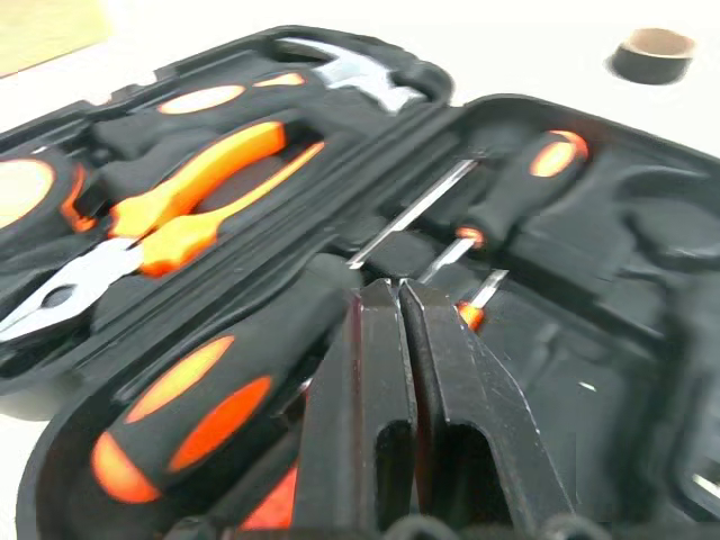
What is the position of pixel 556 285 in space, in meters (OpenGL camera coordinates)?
(0.069, -0.005, -0.159)

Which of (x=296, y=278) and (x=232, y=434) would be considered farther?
(x=296, y=278)

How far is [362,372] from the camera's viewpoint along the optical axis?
0.210 feet

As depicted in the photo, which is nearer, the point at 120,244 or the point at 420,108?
the point at 120,244

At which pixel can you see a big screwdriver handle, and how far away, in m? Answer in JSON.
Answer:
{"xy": [214, 393], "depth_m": 0.116}

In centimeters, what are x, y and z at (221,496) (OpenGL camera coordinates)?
(-3.8, -6.1, -11.9)

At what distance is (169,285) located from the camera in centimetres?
13.7

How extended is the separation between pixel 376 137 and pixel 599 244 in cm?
10.0

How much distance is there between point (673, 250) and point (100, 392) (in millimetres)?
193

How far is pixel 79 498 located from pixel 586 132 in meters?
0.23

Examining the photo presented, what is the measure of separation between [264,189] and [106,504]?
0.11 meters

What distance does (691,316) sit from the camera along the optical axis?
0.463ft

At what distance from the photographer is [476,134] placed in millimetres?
217

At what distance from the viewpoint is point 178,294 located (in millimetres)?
136

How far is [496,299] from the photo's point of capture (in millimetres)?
148

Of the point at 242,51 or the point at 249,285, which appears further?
the point at 242,51

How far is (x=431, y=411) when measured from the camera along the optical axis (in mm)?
61

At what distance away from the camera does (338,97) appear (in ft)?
0.74
